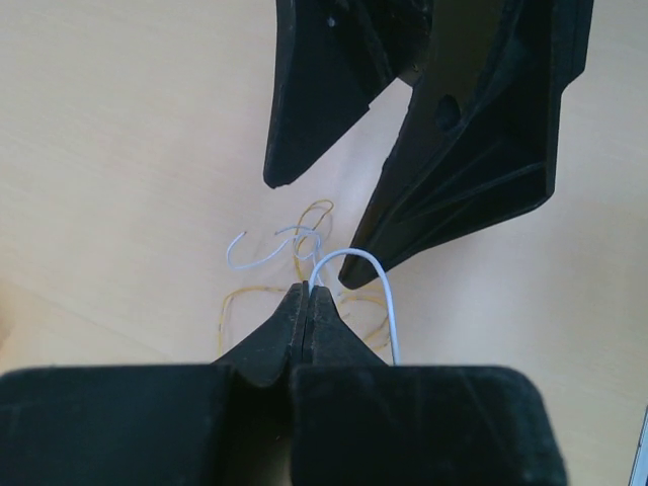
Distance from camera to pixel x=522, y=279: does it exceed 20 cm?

Yes

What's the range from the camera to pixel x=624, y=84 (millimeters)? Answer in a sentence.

From where the picture was taken, pixel x=624, y=84 is about 350 mm away.

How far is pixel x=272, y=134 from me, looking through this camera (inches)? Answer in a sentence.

Looking through the camera, pixel x=272, y=134 is about 6.8 in away.

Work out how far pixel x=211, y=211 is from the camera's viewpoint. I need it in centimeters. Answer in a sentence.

Pixel x=211, y=211 sits 33.8 cm from the camera.

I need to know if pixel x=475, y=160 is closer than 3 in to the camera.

No

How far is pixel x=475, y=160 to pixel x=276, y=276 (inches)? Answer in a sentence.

The 3D distance between pixel x=475, y=160 and pixel x=276, y=276 comes to 8.8 in.

